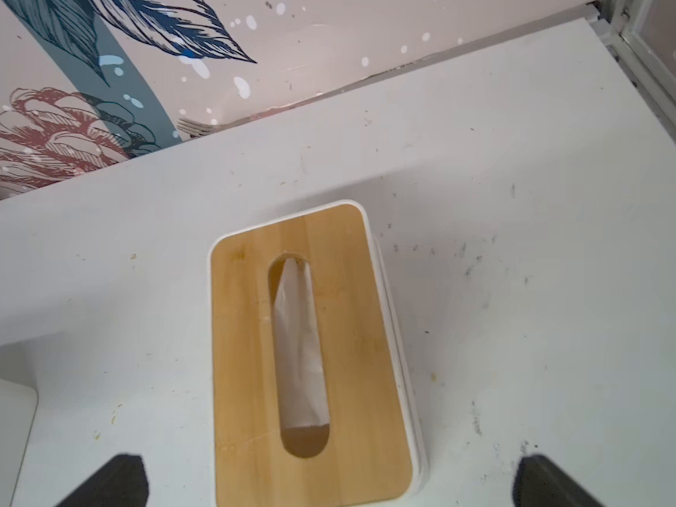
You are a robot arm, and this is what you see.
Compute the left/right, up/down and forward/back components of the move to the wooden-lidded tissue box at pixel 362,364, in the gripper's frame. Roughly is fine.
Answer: 2 cm right, 7 cm down, 12 cm forward
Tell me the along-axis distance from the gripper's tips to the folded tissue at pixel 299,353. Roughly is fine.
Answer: 14 cm
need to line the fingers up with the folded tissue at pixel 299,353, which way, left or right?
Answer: left
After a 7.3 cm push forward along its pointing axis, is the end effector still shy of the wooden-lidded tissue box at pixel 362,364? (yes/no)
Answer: yes
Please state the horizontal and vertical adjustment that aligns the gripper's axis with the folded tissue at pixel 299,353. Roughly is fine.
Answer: 2 cm left, 8 cm down
